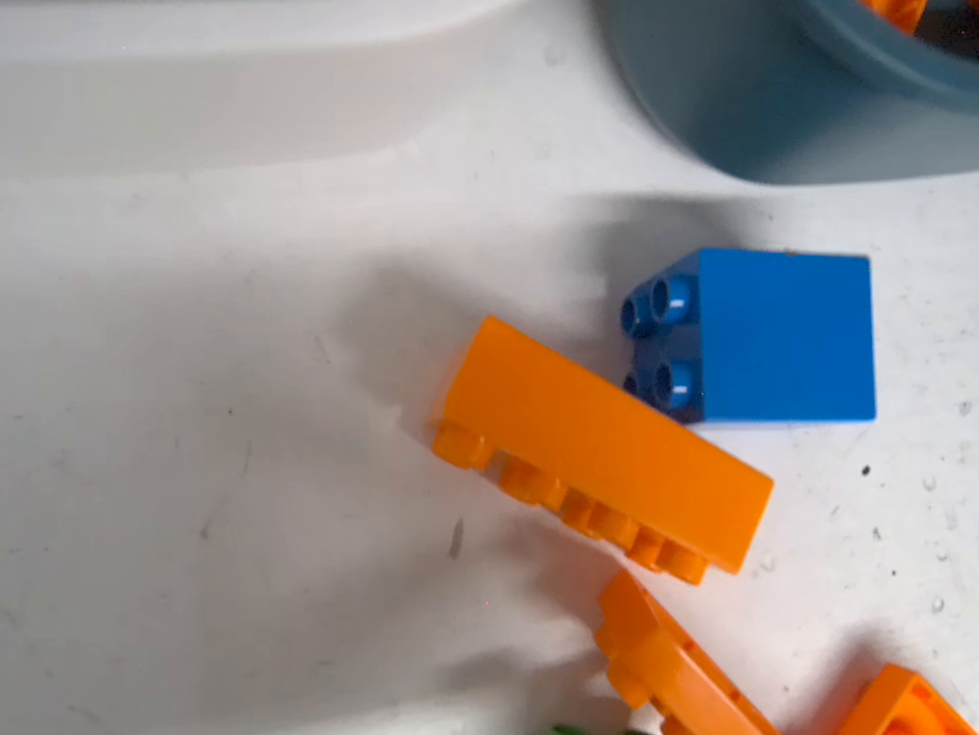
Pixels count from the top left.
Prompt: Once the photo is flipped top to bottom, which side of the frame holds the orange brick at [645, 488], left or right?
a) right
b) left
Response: a) right

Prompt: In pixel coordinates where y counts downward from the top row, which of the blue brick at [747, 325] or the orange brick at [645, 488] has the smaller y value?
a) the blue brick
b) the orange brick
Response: a) the blue brick

